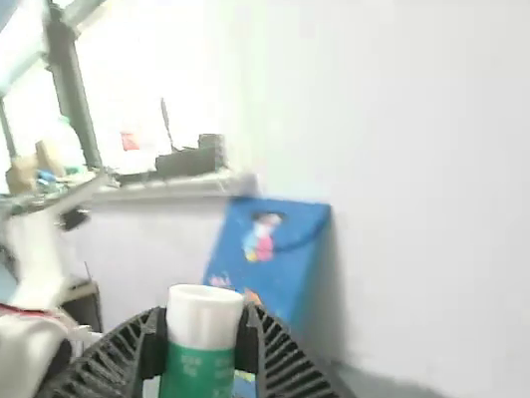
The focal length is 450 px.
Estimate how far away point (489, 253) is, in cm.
44.7
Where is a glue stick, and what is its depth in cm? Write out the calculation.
Location: (196, 380)
Edge pixels: (162, 375), (232, 383)
Apparent size = √((232 - 162)² + (383 - 375)²) = 70 px
Real size ≈ 1.8 cm
Distance = focal length · real size / apparent size = 450 · 1.8 / 70 = 11.6 cm
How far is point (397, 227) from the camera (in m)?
0.52
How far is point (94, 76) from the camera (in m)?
1.26
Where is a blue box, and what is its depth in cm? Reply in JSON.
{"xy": [274, 265], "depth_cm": 60.6}
